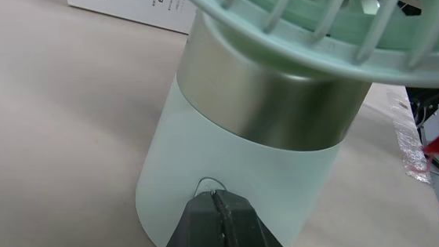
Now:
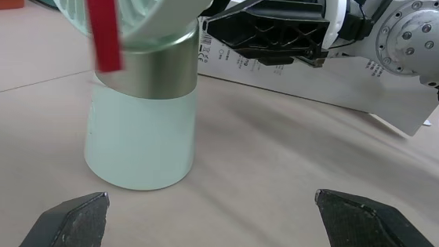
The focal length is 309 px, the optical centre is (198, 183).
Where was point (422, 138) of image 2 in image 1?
hidden
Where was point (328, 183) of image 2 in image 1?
hidden
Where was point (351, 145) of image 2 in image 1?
hidden
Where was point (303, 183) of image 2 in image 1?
hidden
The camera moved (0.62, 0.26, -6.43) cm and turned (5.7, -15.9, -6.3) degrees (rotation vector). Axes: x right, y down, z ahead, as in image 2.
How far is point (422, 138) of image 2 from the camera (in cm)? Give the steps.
Match in image 1: hidden, so can't triangulate
Depth by eye ~ 35.0 cm
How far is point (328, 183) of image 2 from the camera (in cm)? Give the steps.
Match in image 1: hidden, so can't triangulate
Depth by eye ~ 24.8 cm
